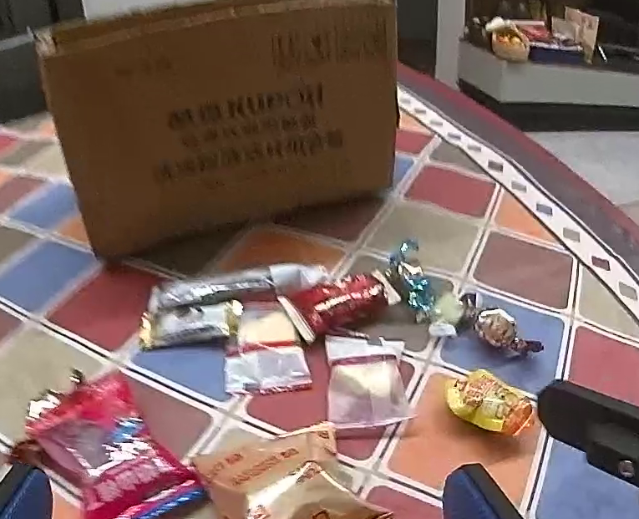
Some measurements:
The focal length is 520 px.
How far into the scene is point (x=94, y=211), counting from the camera?
Options: 50.7 cm | 30.7 cm
-> 30.7 cm
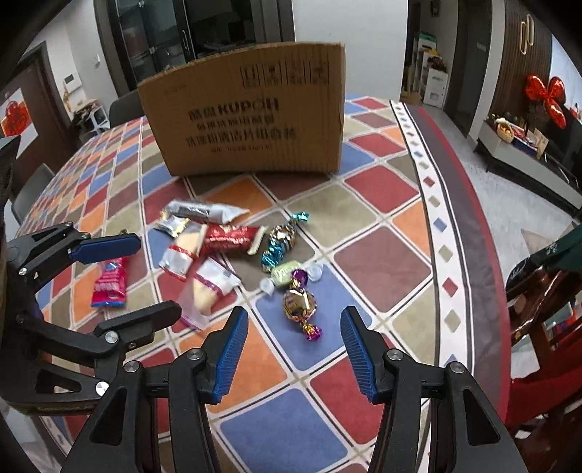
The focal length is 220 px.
How far into the scene is point (x=272, y=362), counting from the camera?
Options: 8.3 cm | 14.8 cm
-> 14.8 cm
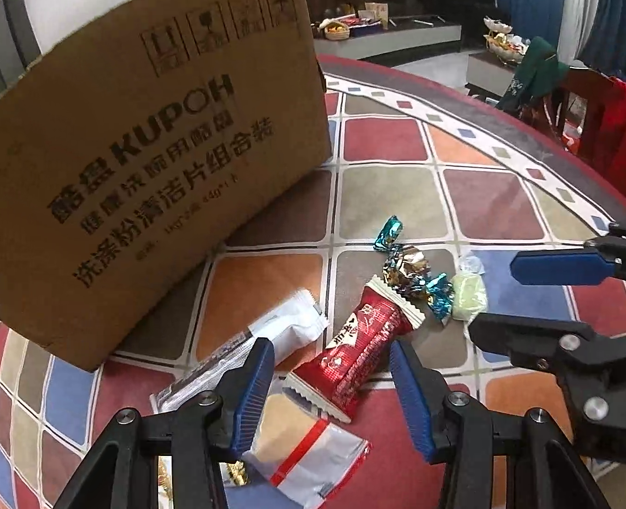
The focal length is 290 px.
How far into the scene is point (x=369, y=430), counting from the camera?
Options: 16.5 cm | 4.5 cm | 6.9 cm | 10.7 cm
-> 10.7 cm
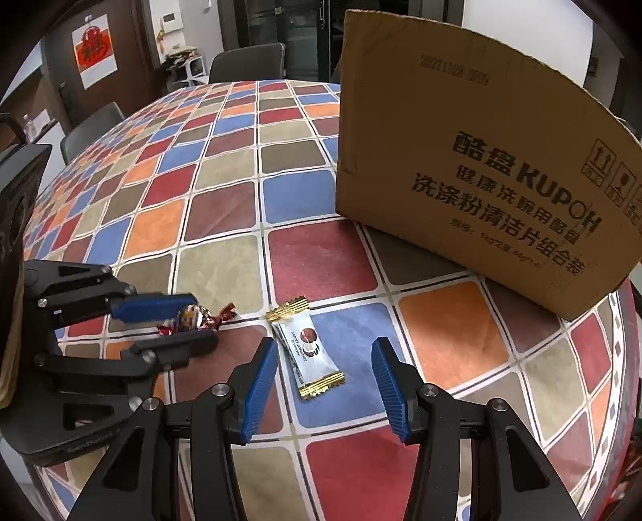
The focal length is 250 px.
How far into the scene is point (x=517, y=266), counting from the camera?
Options: 22.1 cm | 13.1 cm
-> 13.1 cm
